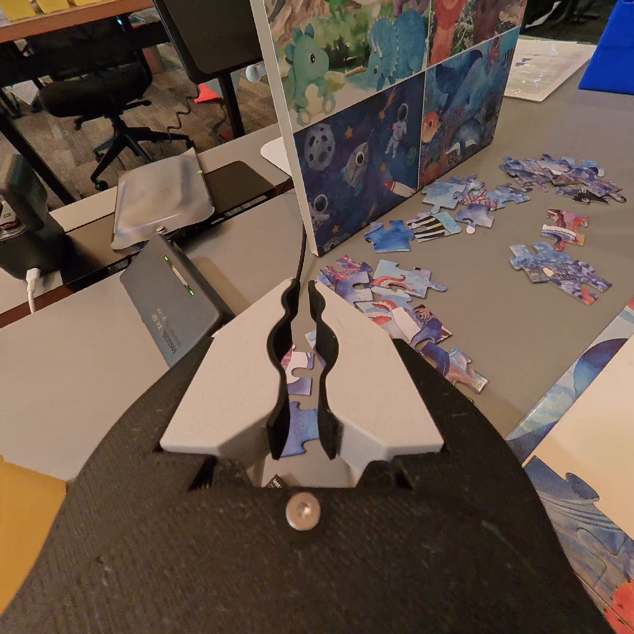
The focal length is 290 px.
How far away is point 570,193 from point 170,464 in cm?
42.3

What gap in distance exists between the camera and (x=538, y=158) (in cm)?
35.5

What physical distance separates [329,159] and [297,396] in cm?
18.9

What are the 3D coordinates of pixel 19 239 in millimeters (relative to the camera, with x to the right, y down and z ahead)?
(-279, -72, 262)

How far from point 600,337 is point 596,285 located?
0.178 feet

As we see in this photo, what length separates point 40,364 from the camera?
0.235 m

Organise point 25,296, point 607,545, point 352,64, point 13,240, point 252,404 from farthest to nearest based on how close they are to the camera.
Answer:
1. point 25,296
2. point 13,240
3. point 352,64
4. point 607,545
5. point 252,404

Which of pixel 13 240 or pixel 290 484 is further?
pixel 13 240

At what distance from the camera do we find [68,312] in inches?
10.45

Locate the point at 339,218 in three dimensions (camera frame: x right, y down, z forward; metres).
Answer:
(0.021, -0.093, 0.274)

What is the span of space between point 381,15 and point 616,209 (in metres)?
0.286

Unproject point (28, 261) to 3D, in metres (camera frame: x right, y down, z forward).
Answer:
(-0.287, -0.055, 0.278)

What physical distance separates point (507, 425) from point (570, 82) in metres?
0.595

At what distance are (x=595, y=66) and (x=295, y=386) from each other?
622mm

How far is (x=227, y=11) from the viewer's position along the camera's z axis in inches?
6.77

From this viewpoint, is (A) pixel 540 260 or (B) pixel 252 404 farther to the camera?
(A) pixel 540 260

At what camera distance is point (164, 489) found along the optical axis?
0.056 m

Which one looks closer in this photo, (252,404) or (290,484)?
(252,404)

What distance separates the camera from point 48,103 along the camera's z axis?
4.368ft

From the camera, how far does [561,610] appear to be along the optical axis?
0.043 m

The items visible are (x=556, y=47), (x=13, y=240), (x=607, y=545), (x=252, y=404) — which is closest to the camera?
(x=252, y=404)

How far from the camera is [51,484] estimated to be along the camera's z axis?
16.8 centimetres

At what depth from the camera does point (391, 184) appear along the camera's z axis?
0.981ft
